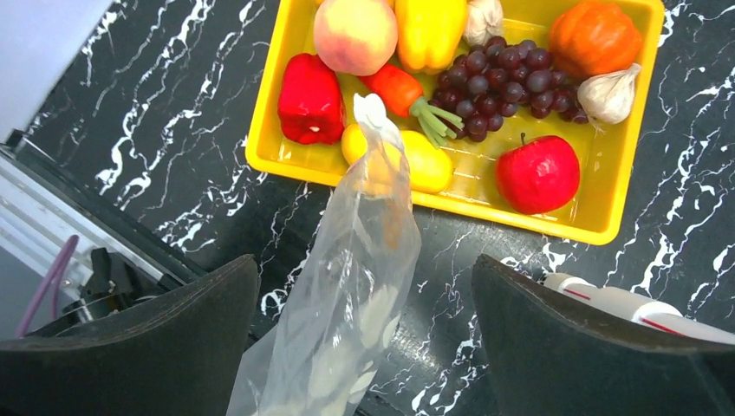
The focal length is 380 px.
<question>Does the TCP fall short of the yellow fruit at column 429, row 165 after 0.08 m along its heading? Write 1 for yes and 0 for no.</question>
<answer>1</answer>
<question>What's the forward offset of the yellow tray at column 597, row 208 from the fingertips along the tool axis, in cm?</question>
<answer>15.9 cm</answer>
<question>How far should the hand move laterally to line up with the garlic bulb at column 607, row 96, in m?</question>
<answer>0.224 m to the right</answer>
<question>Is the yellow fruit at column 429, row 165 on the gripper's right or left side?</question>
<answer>right</answer>
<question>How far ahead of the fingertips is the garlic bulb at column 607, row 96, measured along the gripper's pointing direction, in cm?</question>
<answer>21.7 cm</answer>
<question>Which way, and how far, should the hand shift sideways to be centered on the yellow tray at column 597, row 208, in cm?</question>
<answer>23.4 cm to the right</answer>
